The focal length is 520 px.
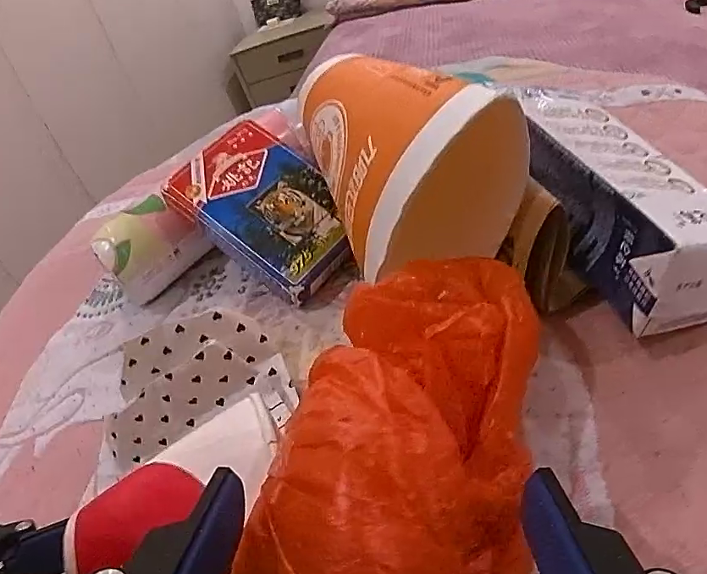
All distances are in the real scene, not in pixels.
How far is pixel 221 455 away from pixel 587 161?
15.4 centimetres

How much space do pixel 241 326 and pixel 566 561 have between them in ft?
0.578

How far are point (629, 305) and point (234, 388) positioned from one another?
14.5cm

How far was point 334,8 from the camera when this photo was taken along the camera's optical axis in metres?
1.362

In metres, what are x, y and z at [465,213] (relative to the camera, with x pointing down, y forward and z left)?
(-0.023, 0.157, -0.034)

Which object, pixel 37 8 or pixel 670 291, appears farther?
pixel 37 8

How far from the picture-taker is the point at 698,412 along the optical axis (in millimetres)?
139

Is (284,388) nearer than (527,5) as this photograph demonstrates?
Yes

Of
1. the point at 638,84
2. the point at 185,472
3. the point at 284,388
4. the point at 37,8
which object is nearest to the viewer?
the point at 185,472

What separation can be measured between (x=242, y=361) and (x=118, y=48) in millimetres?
1581

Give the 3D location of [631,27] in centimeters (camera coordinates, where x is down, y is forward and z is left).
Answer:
(-56.3, 88.0, -55.8)

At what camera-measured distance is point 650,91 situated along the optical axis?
0.260m

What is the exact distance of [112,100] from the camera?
4.499ft

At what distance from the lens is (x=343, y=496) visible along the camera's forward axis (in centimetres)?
9.6

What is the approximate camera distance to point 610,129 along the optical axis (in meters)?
0.192

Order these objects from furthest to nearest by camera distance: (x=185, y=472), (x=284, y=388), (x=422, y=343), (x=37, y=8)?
(x=37, y=8), (x=284, y=388), (x=185, y=472), (x=422, y=343)

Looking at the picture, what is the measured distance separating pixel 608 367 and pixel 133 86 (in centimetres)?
165.8

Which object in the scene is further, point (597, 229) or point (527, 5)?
point (527, 5)

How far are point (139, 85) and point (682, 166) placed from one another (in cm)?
164.1

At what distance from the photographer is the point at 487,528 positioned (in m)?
0.103

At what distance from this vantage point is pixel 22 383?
275 mm

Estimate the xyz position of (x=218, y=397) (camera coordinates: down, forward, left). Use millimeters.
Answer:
(42, 195, 53)

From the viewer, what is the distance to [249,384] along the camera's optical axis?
0.641 feet
